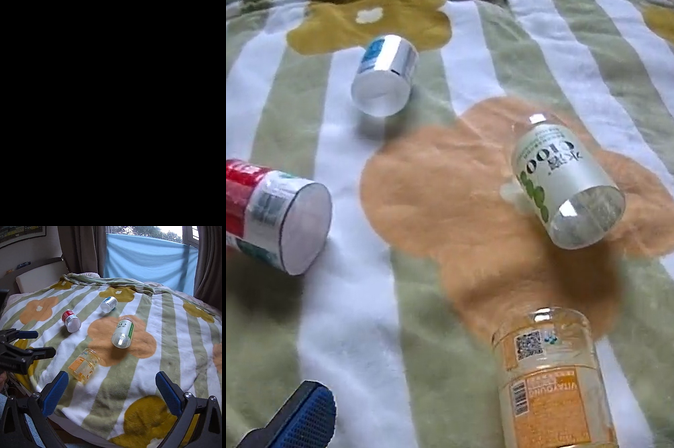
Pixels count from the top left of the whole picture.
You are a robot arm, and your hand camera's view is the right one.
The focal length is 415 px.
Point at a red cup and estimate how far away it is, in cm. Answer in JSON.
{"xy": [262, 212], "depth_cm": 23.7}
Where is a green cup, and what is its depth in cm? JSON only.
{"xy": [567, 182], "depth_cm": 28.8}
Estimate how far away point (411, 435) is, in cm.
22.5
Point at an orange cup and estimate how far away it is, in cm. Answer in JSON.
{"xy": [555, 396], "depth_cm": 19.7}
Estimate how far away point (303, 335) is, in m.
0.25
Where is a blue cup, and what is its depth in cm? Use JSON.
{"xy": [386, 74], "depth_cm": 36.1}
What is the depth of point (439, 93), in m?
0.43
